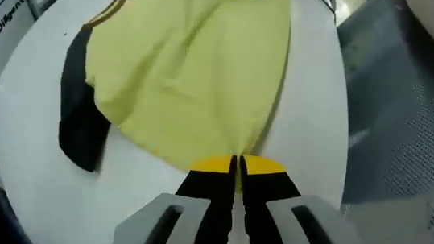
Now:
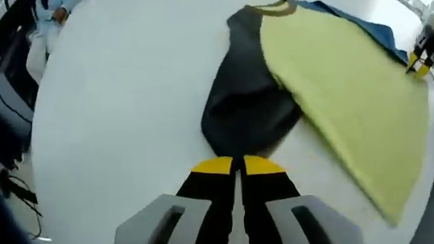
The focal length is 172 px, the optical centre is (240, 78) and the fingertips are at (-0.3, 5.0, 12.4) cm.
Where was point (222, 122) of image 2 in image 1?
[73, 141]
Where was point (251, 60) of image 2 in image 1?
[78, 76]
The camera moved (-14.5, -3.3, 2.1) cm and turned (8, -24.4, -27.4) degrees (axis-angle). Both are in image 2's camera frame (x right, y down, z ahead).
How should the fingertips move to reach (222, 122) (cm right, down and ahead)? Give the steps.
Same point in image 1: (73, 141)
Lens distortion: too large to triangulate
Estimated depth ≈ 15.2 cm
Right of the camera = (x − centre x) × depth / focal length = (222 − 240) × 15.2 / 172 = -1.6 cm
Down from the camera = (y − centre y) × depth / focal length = (122 − 78) × 15.2 / 172 = 3.9 cm
Offset = (right, down, depth) − fingertips = (-1.6, 3.9, 15.2) − (-0.3, 5.0, 12.4) = (-1.3, -1.1, 2.8) cm
Would the fingertips close on that exact spot? no
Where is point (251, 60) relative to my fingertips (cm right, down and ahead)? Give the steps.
Same point in image 1: (78, 76)
Lens distortion: too large to triangulate
Estimated depth ≈ 22.1 cm
Right of the camera = (x − centre x) × depth / focal length = (251 − 240) × 22.1 / 172 = 1.4 cm
Down from the camera = (y − centre y) × depth / focal length = (60 − 78) × 22.1 / 172 = -2.3 cm
Offset = (right, down, depth) − fingertips = (1.4, -2.3, 22.1) − (-0.3, 5.0, 12.4) = (1.7, -7.3, 9.7) cm
Would the fingertips close on that exact spot? no
